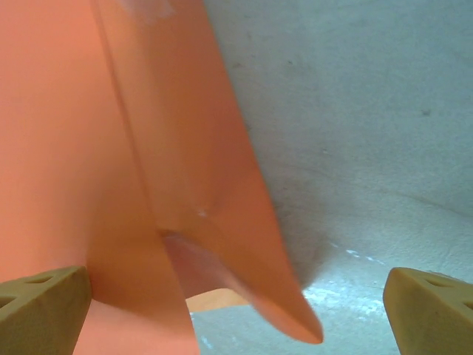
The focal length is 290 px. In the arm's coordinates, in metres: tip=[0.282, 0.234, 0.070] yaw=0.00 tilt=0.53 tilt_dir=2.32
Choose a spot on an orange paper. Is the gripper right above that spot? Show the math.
Orange paper: at (131, 180)
Going straight down, the gripper lands at: (279, 234)
Gap right in the image ≈ -0.031 m
Gap up in the image ≈ 0.032 m
Image right, in the arm's axes = (cos(yaw), sin(yaw)) = (cos(0.00), sin(0.00)) = (1.000, 0.000)
Image up, in the arm's axes = (-sin(yaw), cos(yaw)) = (0.000, 1.000)
Move = gap right × image right + gap up × image up = -0.031 × (1.000, 0.000) + 0.032 × (0.000, 1.000) = (-0.031, 0.032) m
New position = tip + move = (0.282, 0.234) + (-0.031, 0.032) = (0.251, 0.266) m
Distance to move = √((-0.031)² + 0.032²) = 0.045 m
Lined up (within 0.02 m)? 0.045 ≥ 0.02, so no
